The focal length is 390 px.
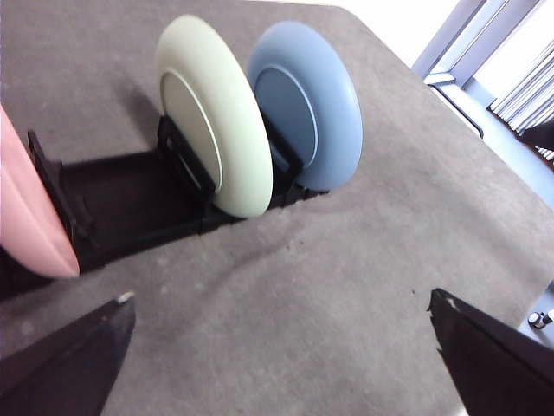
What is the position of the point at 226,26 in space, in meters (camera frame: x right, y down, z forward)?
(-0.107, -0.338, 0.734)

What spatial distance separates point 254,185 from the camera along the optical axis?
0.331 m

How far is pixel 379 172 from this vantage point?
654 millimetres

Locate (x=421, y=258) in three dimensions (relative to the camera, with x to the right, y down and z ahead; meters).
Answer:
(0.199, 0.072, 0.567)

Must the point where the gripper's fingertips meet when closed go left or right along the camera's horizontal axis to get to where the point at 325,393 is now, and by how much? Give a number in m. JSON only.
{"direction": "right", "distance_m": 0.038}

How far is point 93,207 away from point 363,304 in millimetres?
316

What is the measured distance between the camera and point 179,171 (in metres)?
0.435

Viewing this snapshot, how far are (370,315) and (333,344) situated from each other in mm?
70

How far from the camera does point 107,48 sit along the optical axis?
55.8 centimetres

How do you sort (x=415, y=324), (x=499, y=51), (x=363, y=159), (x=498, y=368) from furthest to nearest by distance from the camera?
(x=499, y=51)
(x=363, y=159)
(x=415, y=324)
(x=498, y=368)

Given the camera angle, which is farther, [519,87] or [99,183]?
[519,87]

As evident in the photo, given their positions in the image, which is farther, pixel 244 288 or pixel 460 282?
pixel 460 282

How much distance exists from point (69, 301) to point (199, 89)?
8.32 inches

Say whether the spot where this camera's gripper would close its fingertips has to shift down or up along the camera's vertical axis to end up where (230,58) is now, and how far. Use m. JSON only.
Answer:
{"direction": "up", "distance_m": 0.142}

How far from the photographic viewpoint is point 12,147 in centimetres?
24.9

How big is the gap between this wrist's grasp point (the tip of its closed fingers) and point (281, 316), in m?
0.297

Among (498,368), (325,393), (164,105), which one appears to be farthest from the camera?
(164,105)

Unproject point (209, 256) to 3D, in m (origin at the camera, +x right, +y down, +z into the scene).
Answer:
(-0.079, 0.052, 0.420)

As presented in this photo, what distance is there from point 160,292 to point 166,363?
6.7 centimetres

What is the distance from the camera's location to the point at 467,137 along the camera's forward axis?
875 mm

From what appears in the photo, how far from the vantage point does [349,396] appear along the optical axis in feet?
1.265

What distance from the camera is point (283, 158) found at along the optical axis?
46.0 centimetres

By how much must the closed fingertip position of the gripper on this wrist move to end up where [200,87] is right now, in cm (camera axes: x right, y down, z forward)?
(-6.6, -12.4, 18.2)

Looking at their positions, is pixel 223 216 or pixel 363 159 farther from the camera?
pixel 363 159

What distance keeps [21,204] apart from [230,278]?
23.1 centimetres

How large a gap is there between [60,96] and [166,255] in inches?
9.58

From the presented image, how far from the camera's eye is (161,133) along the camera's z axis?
0.430 meters
